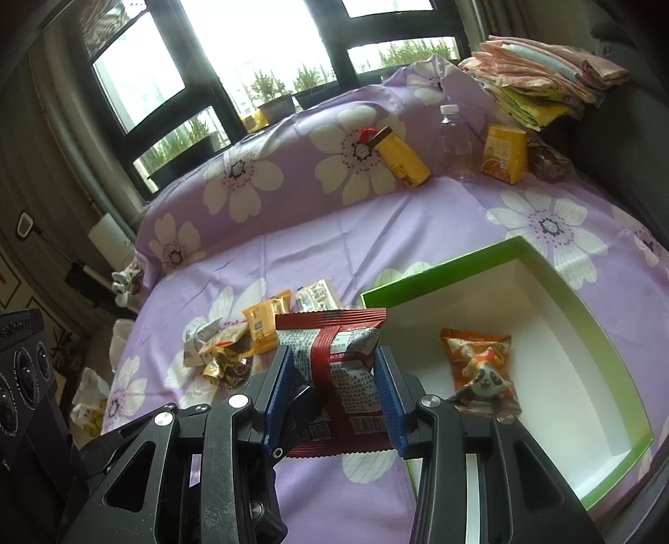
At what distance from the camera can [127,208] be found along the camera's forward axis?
104.0cm

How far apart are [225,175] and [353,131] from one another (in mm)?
331

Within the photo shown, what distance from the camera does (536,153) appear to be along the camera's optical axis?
385mm

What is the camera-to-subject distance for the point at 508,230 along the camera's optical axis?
0.333 meters

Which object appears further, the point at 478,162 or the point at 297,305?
the point at 478,162

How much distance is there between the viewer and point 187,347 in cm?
36.0

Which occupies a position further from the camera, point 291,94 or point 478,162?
point 291,94

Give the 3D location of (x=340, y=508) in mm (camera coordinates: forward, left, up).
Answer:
(179, -7, -212)

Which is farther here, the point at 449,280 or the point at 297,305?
the point at 297,305

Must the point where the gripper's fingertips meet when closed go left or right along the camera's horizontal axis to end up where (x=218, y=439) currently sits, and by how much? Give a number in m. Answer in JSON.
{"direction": "left", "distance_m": 0.033}

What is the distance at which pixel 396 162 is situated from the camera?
19.33 inches

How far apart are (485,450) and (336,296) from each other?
1.021ft

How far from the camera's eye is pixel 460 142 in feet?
1.436

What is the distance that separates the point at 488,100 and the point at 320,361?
64.1 centimetres

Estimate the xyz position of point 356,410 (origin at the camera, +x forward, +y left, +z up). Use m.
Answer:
(0.115, -0.012, -0.061)

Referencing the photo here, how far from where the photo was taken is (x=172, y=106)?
33.13 inches

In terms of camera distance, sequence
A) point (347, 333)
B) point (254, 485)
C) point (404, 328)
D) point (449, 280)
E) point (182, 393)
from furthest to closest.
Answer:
point (182, 393) → point (404, 328) → point (449, 280) → point (347, 333) → point (254, 485)

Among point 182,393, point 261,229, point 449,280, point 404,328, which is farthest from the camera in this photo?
point 261,229

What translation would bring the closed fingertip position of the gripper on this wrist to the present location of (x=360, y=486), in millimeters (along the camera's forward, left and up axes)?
(62, -25, -155)

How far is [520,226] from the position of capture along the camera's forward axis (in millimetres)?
336

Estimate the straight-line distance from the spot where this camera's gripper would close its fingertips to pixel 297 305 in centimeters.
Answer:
24.9

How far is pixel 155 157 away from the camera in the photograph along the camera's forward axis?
1.065m

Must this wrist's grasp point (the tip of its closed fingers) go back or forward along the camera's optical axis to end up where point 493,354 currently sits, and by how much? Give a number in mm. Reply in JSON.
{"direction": "forward", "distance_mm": 66}

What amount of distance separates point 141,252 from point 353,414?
0.861m

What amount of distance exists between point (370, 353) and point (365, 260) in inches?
11.35

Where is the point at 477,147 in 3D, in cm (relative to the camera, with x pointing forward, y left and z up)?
(44.6, -32.3, 30.9)

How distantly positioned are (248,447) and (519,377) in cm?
26.2
